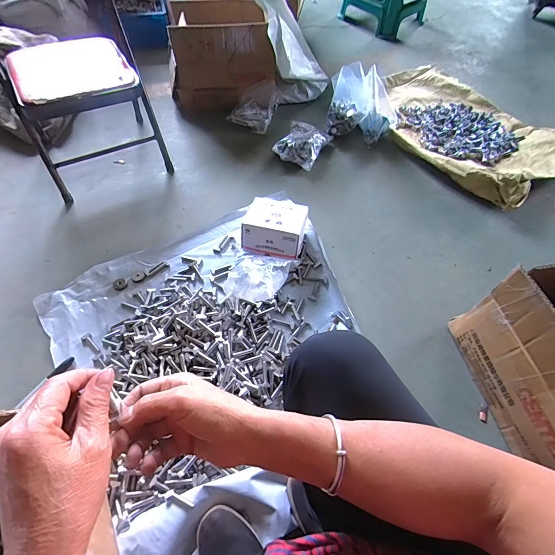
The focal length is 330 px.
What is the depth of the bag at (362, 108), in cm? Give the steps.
Opposite edges: (371, 66), (371, 144)
True span ≈ 25.6 cm
Span in pixels = 144 − 66 = 78 px
Depth = focal length × true span / span in pixels = 330 × 25.6 / 78 = 108.3 cm
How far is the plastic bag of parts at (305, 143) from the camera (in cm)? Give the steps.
Opposite edges: (311, 124), (284, 161)
True span ≈ 15.0 cm
Span in pixels = √((311 − 284)² + (161 − 124)²) = 46 px
Depth = focal length × true span / span in pixels = 330 × 15.0 / 46 = 107.6 cm
